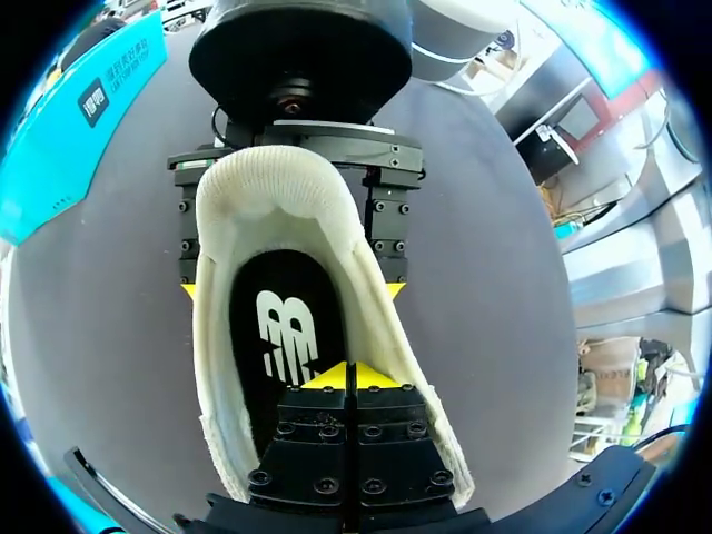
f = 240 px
Q: How far apart, point to point, are the spot at (530, 259) and the spot at (187, 127)? In cm, please. Use a full sentence.
A: The Euclidean distance from the spot at (530, 259) to the spot at (187, 127) measures 43.3 cm.
Q: Figure out whether the spot at (187, 127) or the spot at (530, 259) is nearer the camera. Use a full sentence.
A: In this photo, of the spot at (530, 259) and the spot at (187, 127), the one closer to the camera is the spot at (187, 127).
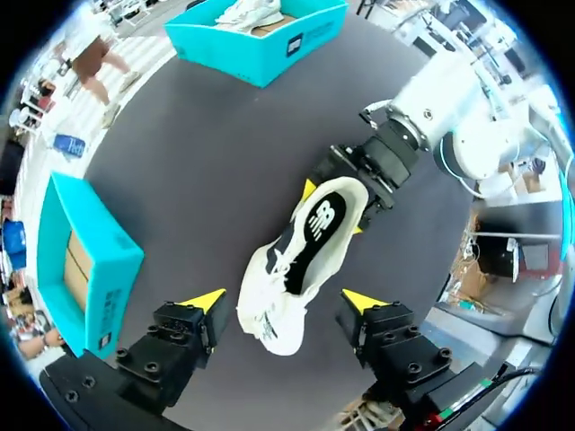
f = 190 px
Q: How far apart, point to point, are the spot at (194, 90) and the spot at (391, 232)? In cm, please. Use a full sentence.
A: The Euclidean distance from the spot at (194, 90) to the spot at (391, 232) measures 52.8 cm.
Q: Figure out whether the spot at (391, 232) or the spot at (403, 312) is nearer the camera. Use a full sentence.
A: In this photo, of the spot at (403, 312) and the spot at (391, 232), the one closer to the camera is the spot at (403, 312).
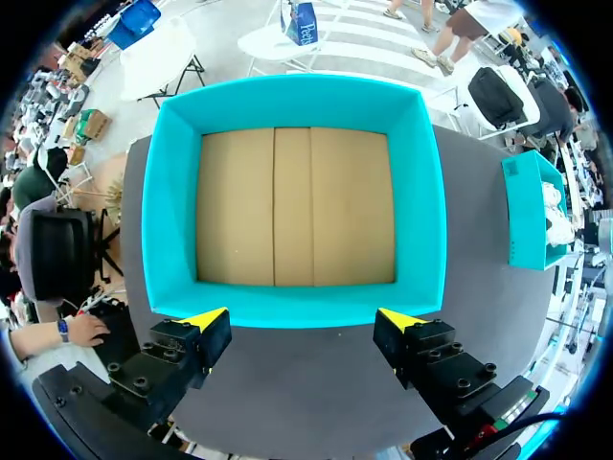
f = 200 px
Q: How far apart, point to point, are the spot at (340, 390) and the spot at (197, 149)? In cm, please. Use a full sentence.
A: The Euclidean distance from the spot at (340, 390) to the spot at (197, 149) measures 57.2 cm.
Q: Figure out whether the spot at (340, 390) or the spot at (282, 90) is nearer the camera. Use a full sentence.
A: In this photo, of the spot at (282, 90) and the spot at (340, 390), the one closer to the camera is the spot at (282, 90).
